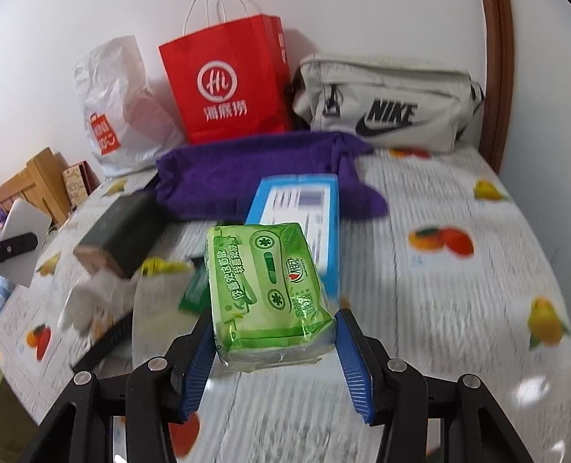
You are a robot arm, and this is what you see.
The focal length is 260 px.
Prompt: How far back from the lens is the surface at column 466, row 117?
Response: 39.2cm.

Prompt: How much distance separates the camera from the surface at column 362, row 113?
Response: 42.1cm.

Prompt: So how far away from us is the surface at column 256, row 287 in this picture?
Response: 11.3cm.

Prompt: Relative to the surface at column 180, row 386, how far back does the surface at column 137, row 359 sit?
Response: 9.7cm.

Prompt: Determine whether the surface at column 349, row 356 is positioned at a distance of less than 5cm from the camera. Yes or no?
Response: No.

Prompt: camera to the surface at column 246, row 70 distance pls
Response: 42.2cm.

